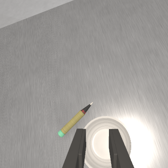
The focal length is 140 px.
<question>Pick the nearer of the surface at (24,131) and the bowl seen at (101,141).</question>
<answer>bowl seen at (101,141)</answer>
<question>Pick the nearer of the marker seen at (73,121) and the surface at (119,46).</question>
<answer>marker seen at (73,121)</answer>
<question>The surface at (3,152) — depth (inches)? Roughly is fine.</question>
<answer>12</answer>
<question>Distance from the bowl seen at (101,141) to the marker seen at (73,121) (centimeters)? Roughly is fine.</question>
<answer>6</answer>
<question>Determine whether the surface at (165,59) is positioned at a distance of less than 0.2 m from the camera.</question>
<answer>nope</answer>
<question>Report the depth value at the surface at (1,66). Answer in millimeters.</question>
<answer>395</answer>
